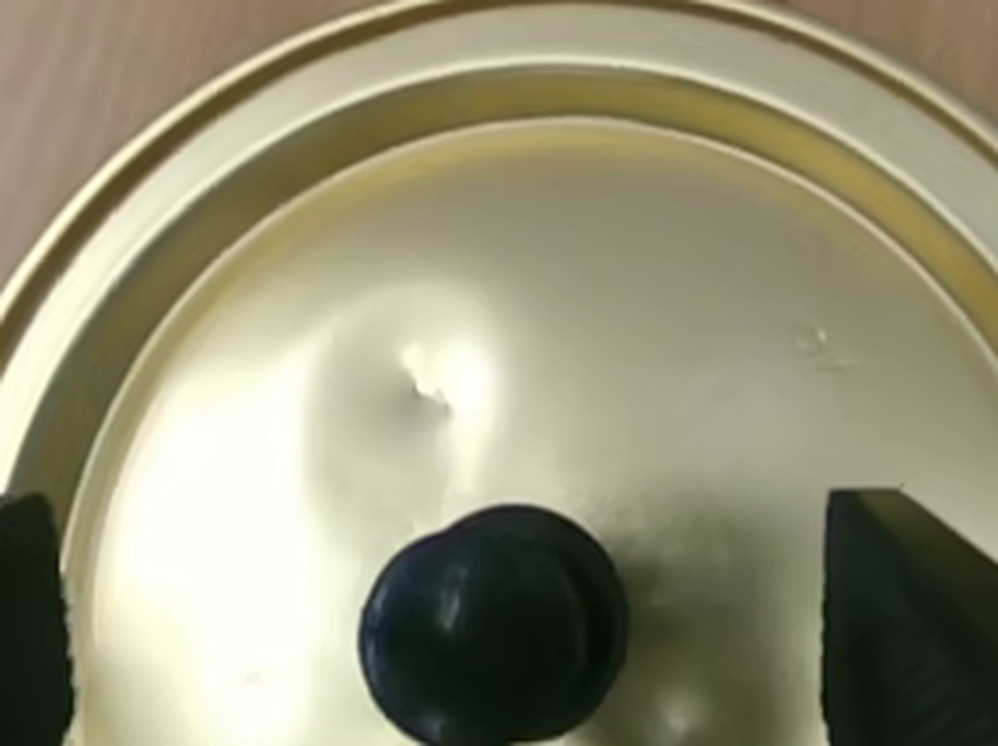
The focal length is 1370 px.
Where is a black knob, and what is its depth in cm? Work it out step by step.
Pixel: (491, 632)
Opposite edges: (360, 664), (625, 597)
Apparent size = √((625 - 360)² + (664 - 597)²) = 273 px
Physical size ≈ 3.1 cm
Distance from the camera = focal length × physical size / apparent size = 1370 × 3.1 / 273 = 15.6 cm
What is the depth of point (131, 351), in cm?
18.7
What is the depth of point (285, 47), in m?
0.184
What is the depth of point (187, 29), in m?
0.279
